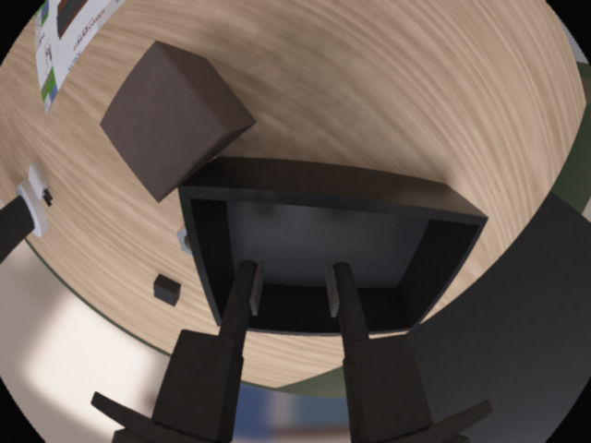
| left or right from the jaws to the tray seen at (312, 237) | right |
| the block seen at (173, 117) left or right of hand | left |
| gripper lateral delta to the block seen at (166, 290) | 117 mm to the left |
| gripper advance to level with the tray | 34 mm |
